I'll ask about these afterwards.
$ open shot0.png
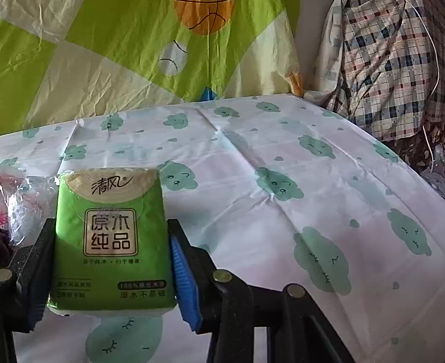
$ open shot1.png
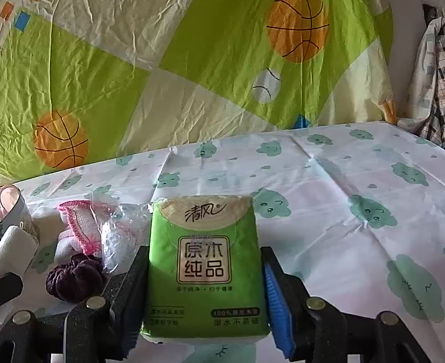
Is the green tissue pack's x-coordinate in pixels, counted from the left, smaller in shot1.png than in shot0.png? no
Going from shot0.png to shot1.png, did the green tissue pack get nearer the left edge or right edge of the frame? right edge
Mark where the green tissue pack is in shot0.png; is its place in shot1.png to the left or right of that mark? right
